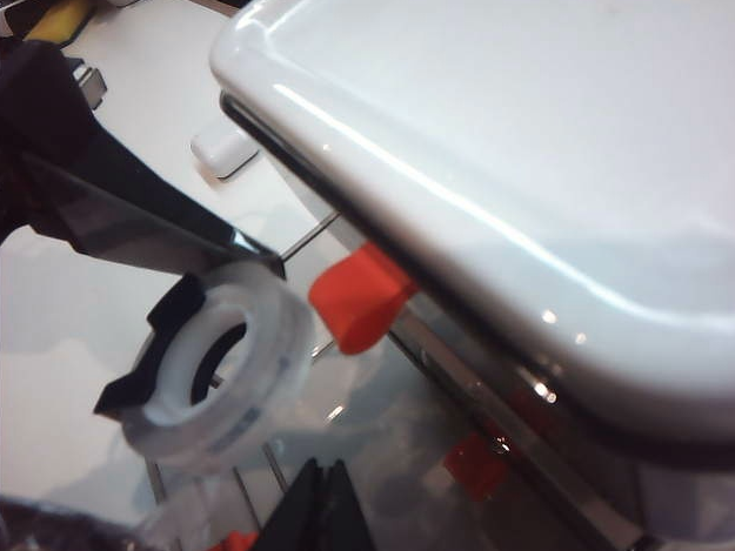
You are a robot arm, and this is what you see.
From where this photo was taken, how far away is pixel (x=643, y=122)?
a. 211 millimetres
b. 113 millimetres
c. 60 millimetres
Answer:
c
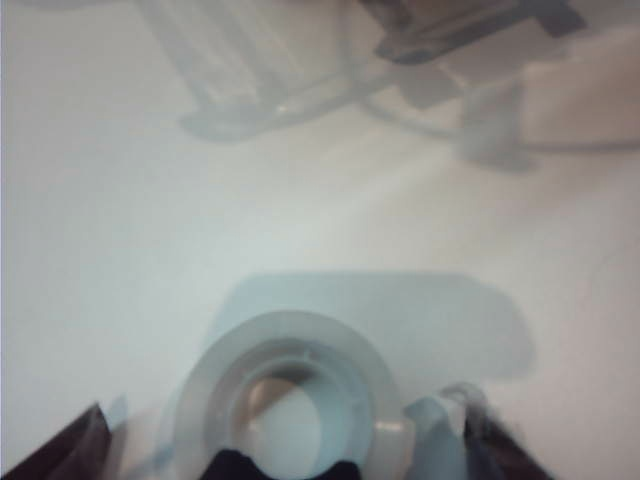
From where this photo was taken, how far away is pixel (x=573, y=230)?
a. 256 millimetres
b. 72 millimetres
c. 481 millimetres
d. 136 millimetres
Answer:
d
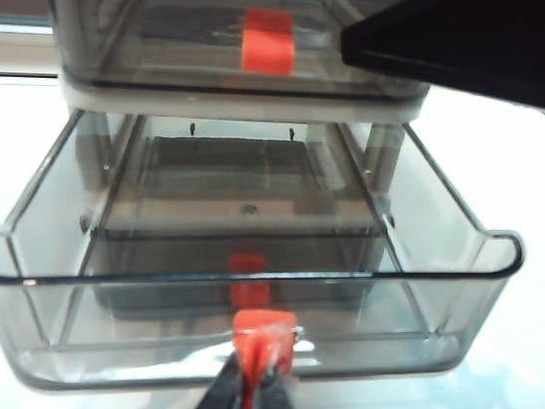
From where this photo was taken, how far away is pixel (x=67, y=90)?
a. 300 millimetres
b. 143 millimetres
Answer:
b
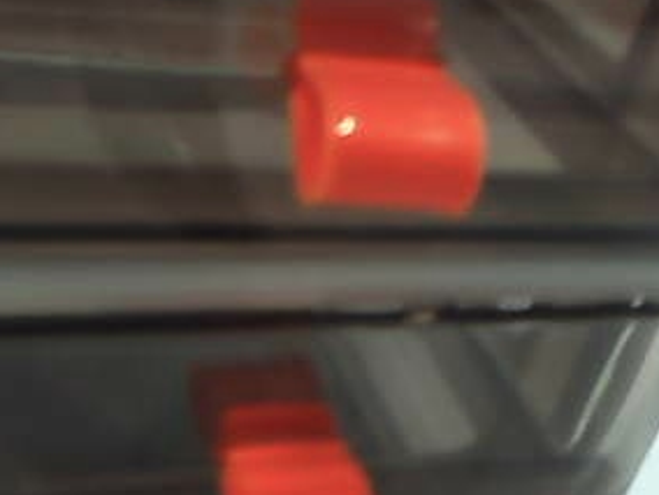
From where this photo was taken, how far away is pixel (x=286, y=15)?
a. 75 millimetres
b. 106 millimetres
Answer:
b
